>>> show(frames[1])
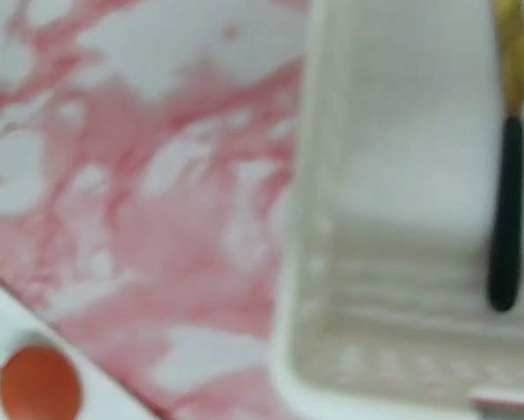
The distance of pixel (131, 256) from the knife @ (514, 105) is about 19 cm.
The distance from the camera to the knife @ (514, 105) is 24 cm.
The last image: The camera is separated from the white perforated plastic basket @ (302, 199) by 17 cm.
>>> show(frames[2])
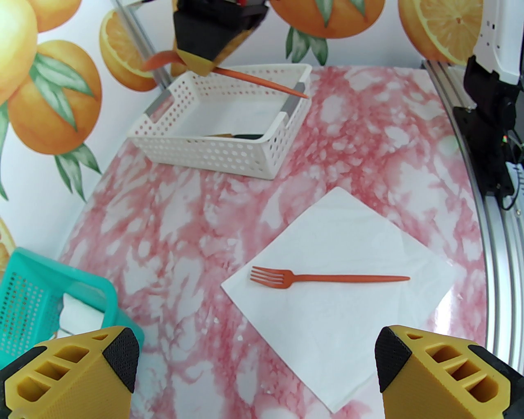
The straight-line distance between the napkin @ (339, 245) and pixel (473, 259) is 17 cm.
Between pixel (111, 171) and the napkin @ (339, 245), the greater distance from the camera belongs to pixel (111, 171).
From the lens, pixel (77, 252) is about 44 cm away.
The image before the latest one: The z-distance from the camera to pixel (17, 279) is 28 cm.
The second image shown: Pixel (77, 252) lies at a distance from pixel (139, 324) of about 23 cm.
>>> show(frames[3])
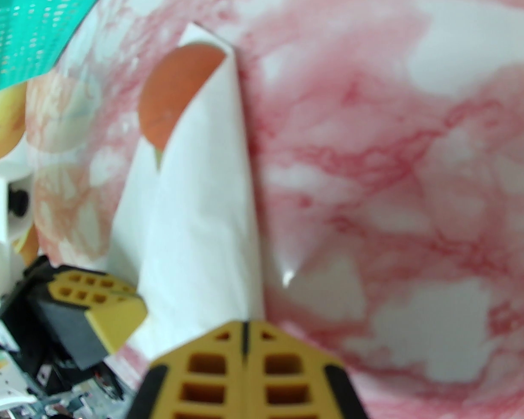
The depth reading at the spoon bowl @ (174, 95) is 9 cm.
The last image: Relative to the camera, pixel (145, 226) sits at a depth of 14 cm.
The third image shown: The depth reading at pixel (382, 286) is 8 cm.
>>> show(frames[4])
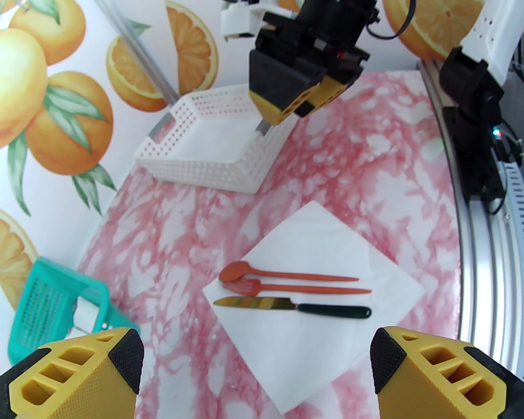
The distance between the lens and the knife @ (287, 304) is 30 cm.
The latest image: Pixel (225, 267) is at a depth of 37 cm.
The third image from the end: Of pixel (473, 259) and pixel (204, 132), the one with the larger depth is pixel (204, 132).
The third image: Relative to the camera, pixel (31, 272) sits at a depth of 14 cm.
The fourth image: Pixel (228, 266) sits 35 cm from the camera.
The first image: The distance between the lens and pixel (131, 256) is 27 cm.
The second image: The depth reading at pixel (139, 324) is 32 cm.
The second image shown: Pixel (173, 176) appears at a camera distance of 47 cm.
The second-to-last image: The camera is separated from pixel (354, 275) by 8 cm.
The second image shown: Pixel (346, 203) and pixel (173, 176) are 29 cm apart.
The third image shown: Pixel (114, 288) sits 16 cm from the camera.
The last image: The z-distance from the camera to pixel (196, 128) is 63 cm.
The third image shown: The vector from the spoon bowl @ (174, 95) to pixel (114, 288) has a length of 13 cm.
